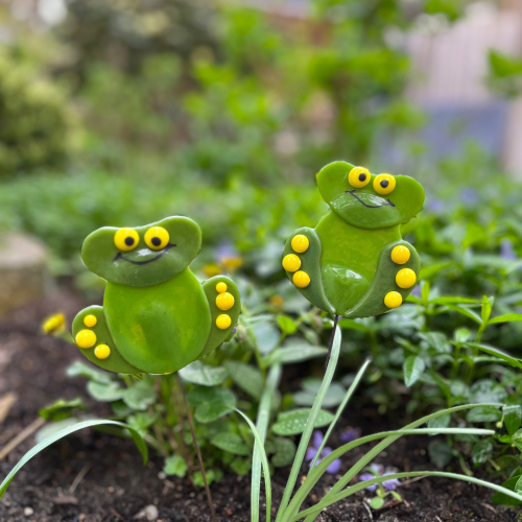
A grasp on the green glass frog ornament at (x=153, y=300) requires a jaw opening of about 0.091 m.
Tip to tip, the green leaf at (x=299, y=421) measures about 0.040 m.
The distance of the green glass frog ornament at (x=153, y=300) from the purple flower at (x=323, y=453) is about 0.176 m.
The range from the camera to the purple flower at (x=323, y=453) is 0.494 m.
From the lens, the green leaf at (x=299, y=421) is about 0.467 m away.
By my estimate, the green glass frog ornament at (x=153, y=300) is 0.402 m from the camera.
The estimate for the length of the purple flower at (x=323, y=453) is 0.031 m.
